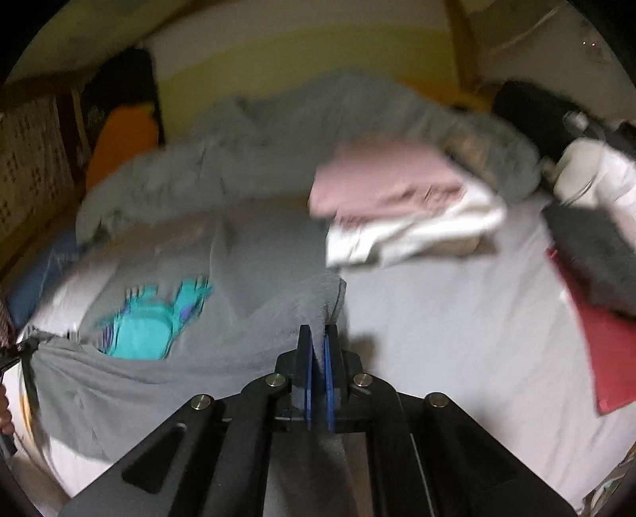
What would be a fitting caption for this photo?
A gripper holds up a grey garment with a teal design above a bed strewn with laundry.
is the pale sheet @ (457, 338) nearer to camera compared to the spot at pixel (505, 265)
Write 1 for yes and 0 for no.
1
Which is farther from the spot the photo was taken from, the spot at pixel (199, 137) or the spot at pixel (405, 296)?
spot at pixel (199, 137)
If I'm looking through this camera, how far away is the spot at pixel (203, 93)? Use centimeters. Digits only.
79.6
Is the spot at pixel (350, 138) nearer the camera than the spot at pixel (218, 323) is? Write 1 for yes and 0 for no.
0
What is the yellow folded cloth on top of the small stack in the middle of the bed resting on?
The folded cloth on top of that stack is pink, not yellow, and it rests on folded white fabric.
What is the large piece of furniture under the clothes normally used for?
Sleeping or resting
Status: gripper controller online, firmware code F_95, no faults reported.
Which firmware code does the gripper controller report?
F_95
